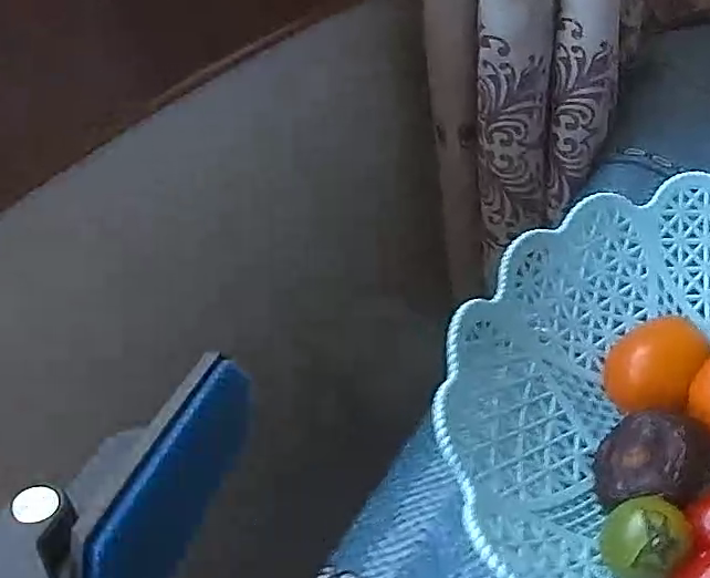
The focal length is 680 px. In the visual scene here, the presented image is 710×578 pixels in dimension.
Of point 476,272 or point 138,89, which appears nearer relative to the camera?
point 138,89

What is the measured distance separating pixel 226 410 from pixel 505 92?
24.5 cm

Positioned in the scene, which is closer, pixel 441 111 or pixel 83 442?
pixel 83 442

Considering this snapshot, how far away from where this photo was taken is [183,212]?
0.917 feet

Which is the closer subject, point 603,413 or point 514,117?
point 603,413

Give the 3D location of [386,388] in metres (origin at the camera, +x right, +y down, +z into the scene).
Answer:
(0.018, 0.062, 0.424)

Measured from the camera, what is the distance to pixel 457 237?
406mm

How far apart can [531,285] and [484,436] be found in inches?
2.61

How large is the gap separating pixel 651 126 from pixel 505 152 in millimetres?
106

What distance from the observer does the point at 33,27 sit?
0.201m

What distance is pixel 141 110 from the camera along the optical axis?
0.817 feet

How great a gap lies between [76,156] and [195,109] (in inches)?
2.31

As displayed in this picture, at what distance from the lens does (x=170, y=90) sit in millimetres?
258

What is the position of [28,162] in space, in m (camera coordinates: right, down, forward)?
(-0.116, -0.038, 0.217)

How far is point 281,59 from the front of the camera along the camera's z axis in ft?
0.979

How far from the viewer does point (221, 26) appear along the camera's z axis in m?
0.267

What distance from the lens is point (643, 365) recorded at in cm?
22.1

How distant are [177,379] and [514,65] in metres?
0.210

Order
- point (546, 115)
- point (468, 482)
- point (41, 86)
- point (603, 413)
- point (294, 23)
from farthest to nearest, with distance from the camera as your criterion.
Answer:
point (546, 115)
point (294, 23)
point (603, 413)
point (41, 86)
point (468, 482)

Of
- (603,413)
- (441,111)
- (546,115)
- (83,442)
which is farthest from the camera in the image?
(441,111)

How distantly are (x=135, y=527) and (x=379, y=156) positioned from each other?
0.308 m

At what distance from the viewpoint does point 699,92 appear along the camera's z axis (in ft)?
1.277

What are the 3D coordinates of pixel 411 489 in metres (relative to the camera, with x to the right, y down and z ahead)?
(0.018, 0.072, 0.236)
